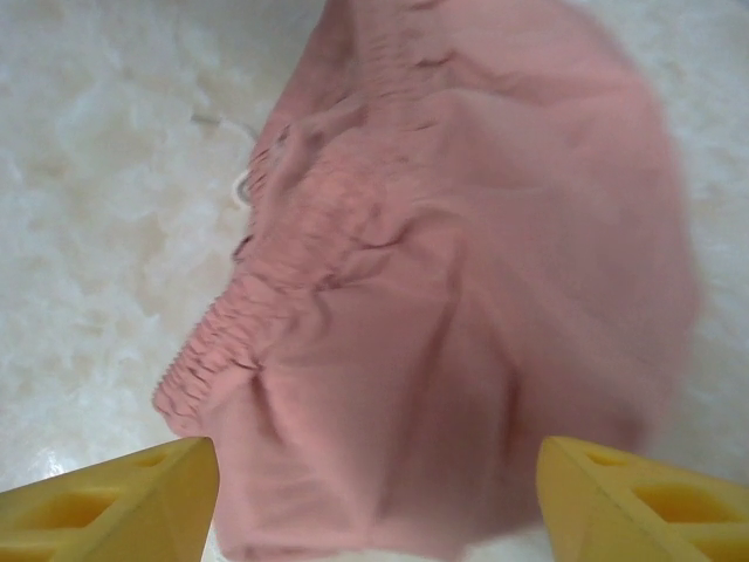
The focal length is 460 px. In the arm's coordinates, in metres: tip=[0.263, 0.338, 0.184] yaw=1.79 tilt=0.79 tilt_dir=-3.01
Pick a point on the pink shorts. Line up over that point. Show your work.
Pink shorts: at (468, 234)
Spot straight below the gripper: (354, 453)
Offset right in the image ≈ 0.052 m
Offset up in the image ≈ 0.094 m
Image right, in the arm's axes = (cos(yaw), sin(yaw)) = (cos(1.79), sin(1.79)) = (-0.217, 0.976)
Image up, in the arm's axes = (-sin(yaw), cos(yaw)) = (-0.976, -0.217)
Move = offset right × image right + offset up × image up = 0.052 × (-0.217, 0.976) + 0.094 × (-0.976, -0.217) = (-0.103, 0.030) m
Target = tip + move = (0.263, 0.338) + (-0.103, 0.030) = (0.160, 0.368) m
Distance to move = √((-0.103)² + 0.030²) = 0.107 m
Already lined up (within 0.02 m)? 0.107 ≥ 0.02, so no
